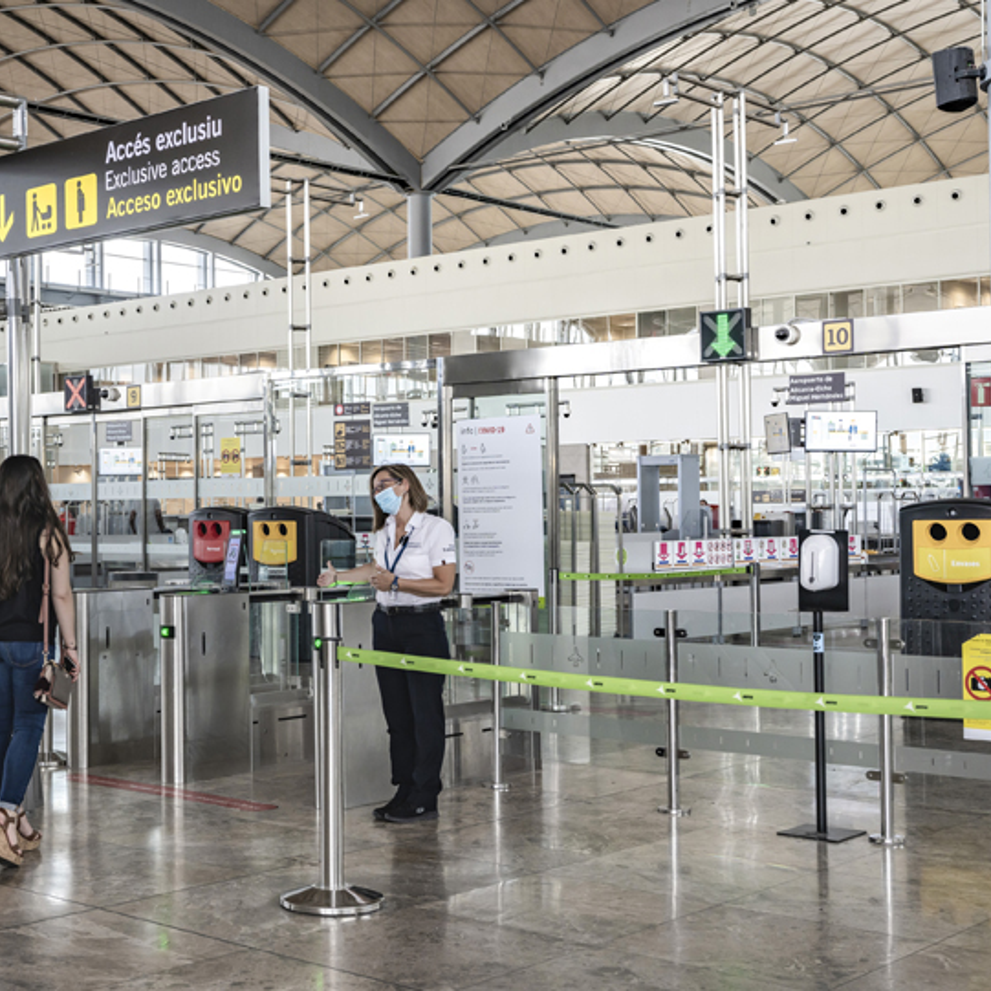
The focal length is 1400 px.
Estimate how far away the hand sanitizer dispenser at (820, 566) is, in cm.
635.2
